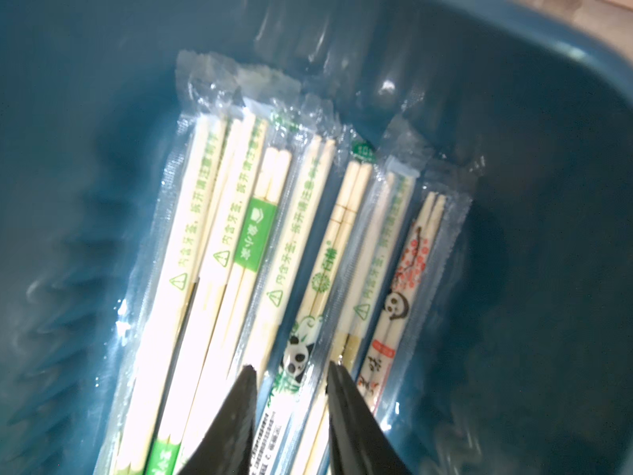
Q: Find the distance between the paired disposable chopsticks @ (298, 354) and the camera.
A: about 11.6 cm
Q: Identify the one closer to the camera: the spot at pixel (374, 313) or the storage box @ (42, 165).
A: the storage box @ (42, 165)
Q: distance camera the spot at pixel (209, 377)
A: about 11.6 cm
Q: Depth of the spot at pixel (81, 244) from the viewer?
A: about 9.1 cm
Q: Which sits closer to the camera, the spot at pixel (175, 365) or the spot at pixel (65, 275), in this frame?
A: the spot at pixel (65, 275)
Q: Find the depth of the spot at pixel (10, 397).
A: about 8.4 cm
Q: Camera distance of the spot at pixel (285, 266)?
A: about 11.1 cm
